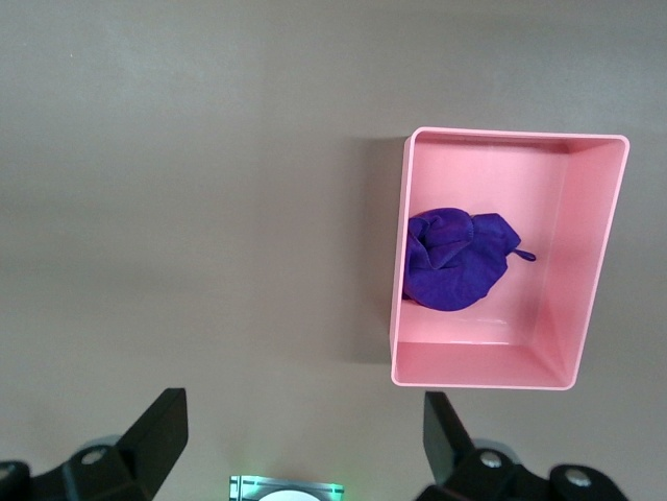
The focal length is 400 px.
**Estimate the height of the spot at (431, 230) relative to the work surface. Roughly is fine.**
approx. 37 millimeters

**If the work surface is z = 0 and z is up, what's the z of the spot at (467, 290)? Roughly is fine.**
approx. 51 millimeters

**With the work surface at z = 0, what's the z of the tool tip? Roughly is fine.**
approx. 412 millimeters

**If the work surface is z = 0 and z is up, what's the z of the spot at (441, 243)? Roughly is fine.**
approx. 46 millimeters

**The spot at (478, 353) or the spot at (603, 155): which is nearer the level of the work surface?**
the spot at (478, 353)

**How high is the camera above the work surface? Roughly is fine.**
approx. 553 millimeters

